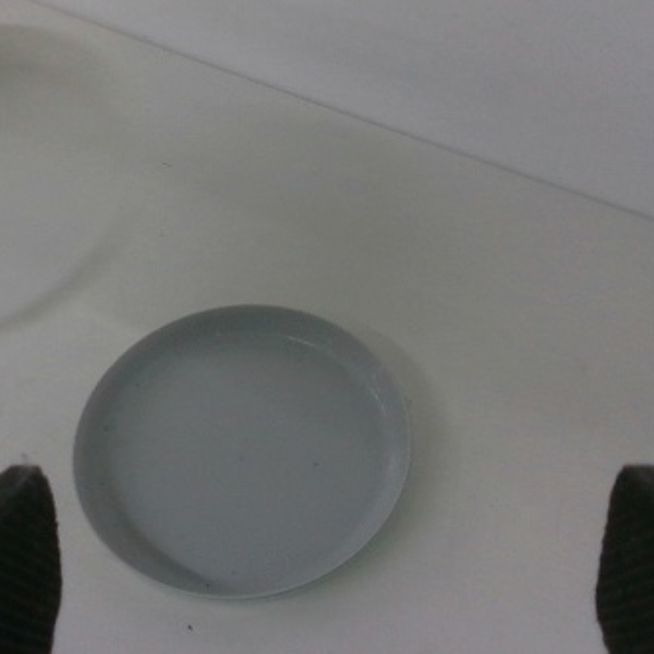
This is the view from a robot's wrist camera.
**Question:** How long is a straight line from the fingertips to the light grey bowl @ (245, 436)? Round it.
**Answer:** 40cm

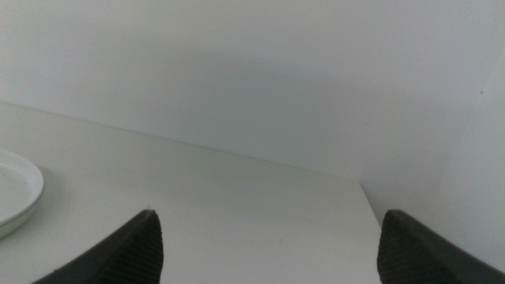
**Question:** How long is a straight line from the fingertips to the white bowl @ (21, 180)? Round it.
**Answer:** 42cm

